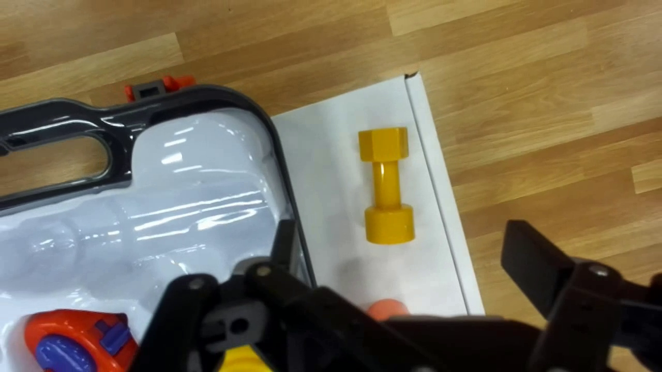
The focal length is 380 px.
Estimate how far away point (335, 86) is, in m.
0.335
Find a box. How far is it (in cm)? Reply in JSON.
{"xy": [331, 155], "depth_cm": 22.9}
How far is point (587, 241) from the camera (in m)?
0.357
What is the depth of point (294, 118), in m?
0.226
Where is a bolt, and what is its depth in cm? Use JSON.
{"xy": [387, 186], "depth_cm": 21.9}
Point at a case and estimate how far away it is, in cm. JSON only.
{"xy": [155, 227], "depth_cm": 21.5}
